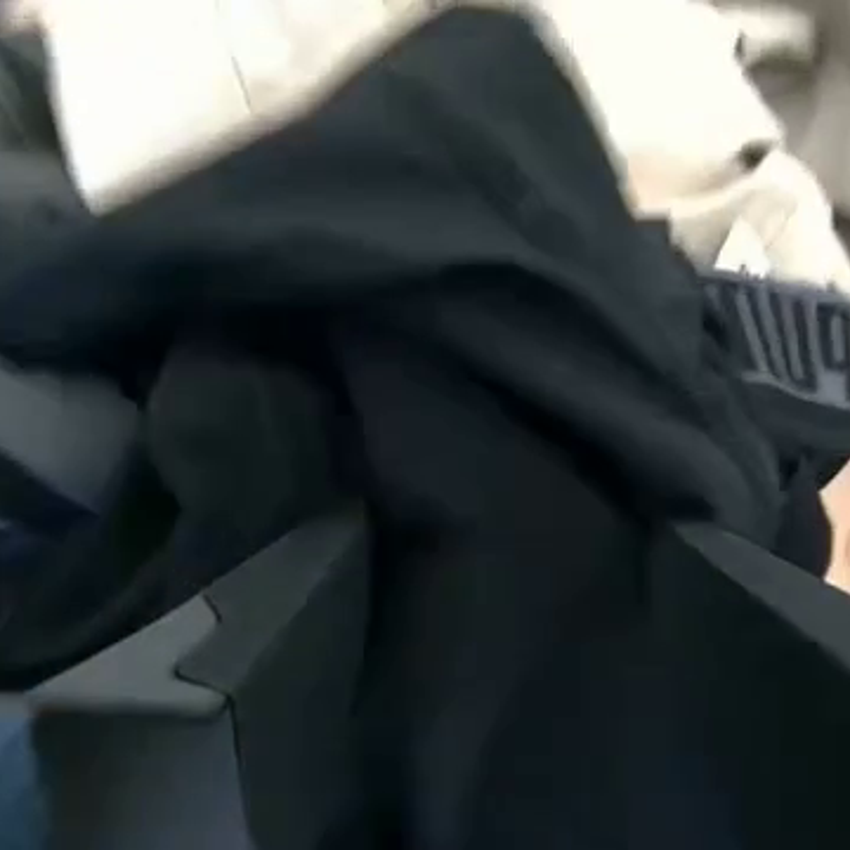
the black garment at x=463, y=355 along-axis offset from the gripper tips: 0.013m
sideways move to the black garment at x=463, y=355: left 0.007m
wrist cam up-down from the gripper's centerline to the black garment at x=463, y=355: up 0.026m
